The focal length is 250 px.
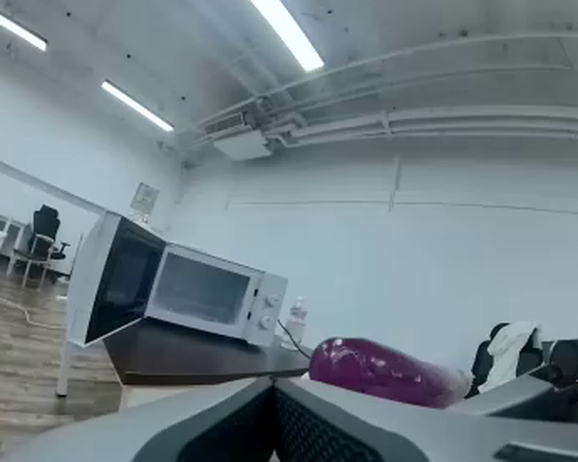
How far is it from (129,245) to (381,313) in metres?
2.166

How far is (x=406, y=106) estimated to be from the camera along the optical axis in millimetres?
2709

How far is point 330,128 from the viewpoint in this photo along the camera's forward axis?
2.695 metres

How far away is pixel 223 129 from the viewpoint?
11.140 ft

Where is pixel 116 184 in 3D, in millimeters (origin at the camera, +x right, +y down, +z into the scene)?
(-3130, -881, 4055)

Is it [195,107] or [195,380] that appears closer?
[195,380]

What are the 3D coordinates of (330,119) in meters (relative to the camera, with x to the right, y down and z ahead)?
(0.494, -1.319, 2.862)

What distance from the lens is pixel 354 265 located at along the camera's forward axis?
2474 millimetres

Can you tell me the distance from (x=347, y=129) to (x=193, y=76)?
2.281 meters

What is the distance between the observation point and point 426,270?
2079 mm

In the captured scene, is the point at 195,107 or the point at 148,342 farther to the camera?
the point at 195,107

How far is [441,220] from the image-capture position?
7.116ft

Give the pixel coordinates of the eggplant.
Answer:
(376, 367)

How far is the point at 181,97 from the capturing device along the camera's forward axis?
3634mm

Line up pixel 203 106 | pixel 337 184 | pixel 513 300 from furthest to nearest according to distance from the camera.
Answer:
pixel 203 106 > pixel 337 184 > pixel 513 300

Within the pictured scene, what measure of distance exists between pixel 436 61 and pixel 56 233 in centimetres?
558.8

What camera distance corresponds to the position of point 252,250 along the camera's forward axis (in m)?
3.313

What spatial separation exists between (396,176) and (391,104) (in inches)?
37.47
